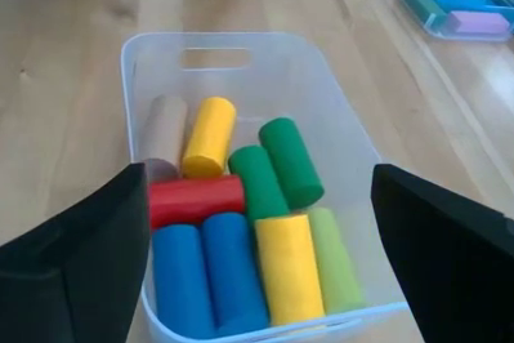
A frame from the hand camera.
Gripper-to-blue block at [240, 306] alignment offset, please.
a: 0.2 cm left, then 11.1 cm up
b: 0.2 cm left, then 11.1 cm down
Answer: b
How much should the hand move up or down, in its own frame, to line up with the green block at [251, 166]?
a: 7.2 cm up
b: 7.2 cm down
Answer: b
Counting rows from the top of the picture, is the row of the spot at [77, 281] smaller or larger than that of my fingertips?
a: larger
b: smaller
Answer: a
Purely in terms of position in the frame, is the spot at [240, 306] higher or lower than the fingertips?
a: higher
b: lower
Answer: b
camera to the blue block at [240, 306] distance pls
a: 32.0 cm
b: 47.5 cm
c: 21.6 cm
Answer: c
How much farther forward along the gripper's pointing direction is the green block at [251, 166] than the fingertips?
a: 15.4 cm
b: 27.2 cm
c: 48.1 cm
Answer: a
